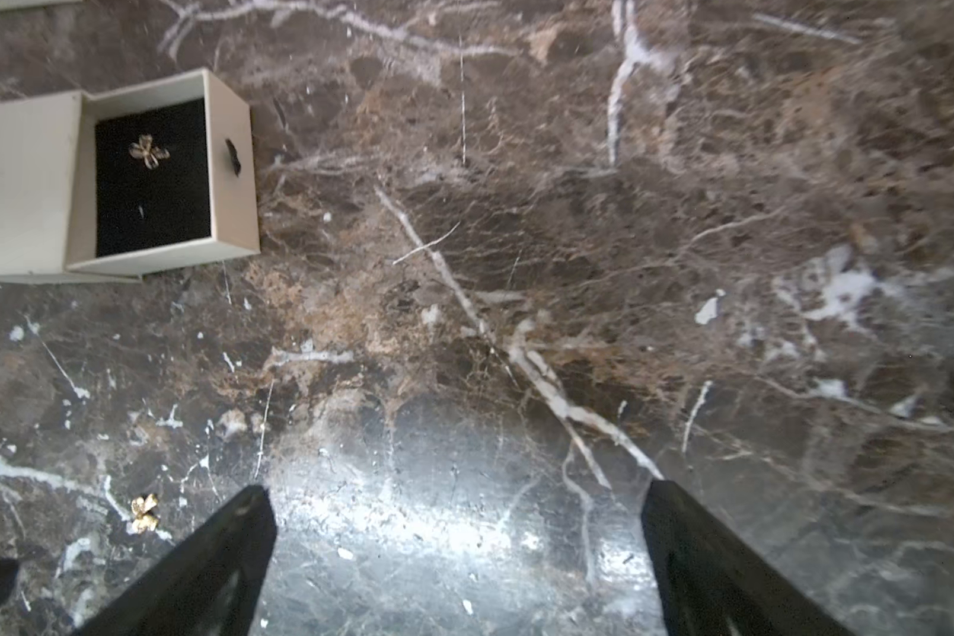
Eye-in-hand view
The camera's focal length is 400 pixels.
The jewelry box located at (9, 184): left or right of the hand?
=> left
In gripper-forward terms, how far away is the jewelry box from the tips, in millimetres? Leave out the unit.
=> 119
